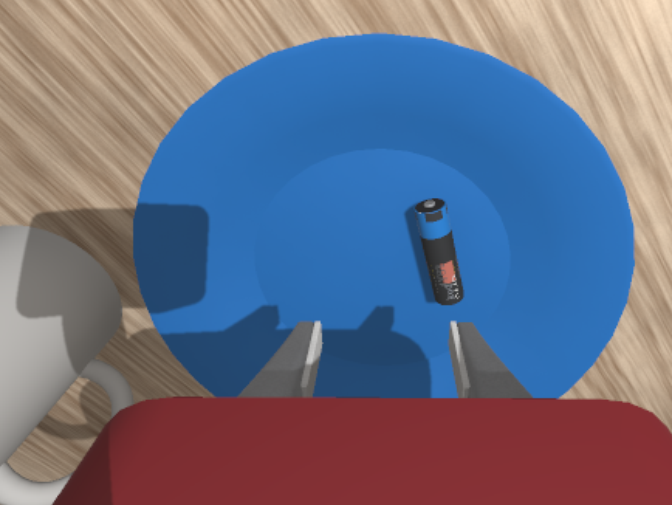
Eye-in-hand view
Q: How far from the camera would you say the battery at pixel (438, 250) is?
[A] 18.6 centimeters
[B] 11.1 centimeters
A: [A]
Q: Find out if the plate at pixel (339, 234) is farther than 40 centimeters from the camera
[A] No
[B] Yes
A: [A]
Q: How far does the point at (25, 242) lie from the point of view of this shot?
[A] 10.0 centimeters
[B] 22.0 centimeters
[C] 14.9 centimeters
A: [B]
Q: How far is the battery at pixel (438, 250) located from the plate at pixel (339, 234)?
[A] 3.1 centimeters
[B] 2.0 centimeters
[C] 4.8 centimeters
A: [C]
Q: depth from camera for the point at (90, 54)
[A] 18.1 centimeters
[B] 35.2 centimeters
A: [A]
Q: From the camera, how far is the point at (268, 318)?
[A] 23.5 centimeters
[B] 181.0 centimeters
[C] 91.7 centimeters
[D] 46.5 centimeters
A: [A]
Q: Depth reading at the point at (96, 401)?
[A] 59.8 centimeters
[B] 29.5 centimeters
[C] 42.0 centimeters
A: [B]
